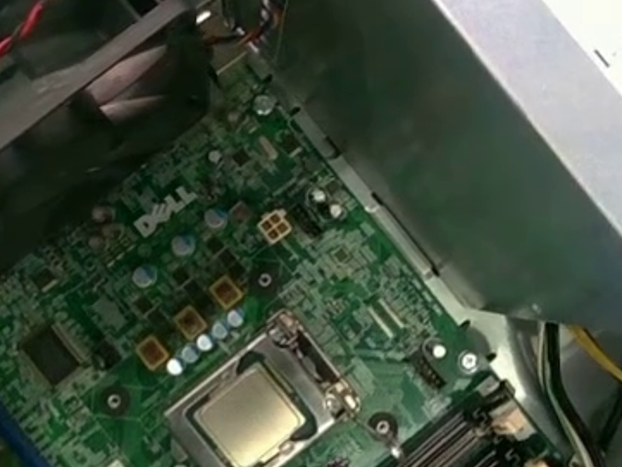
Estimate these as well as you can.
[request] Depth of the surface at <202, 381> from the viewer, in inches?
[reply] Roughly 10.4 in.
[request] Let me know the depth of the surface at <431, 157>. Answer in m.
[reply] Its depth is about 0.201 m.
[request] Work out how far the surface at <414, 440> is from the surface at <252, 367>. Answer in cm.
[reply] Estimated: 7.2 cm.
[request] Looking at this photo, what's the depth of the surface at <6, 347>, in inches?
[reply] The camera is 10.3 in from the surface at <6, 347>.
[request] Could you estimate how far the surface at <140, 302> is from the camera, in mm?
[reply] Looks like 268 mm.
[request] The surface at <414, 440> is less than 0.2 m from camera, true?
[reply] no
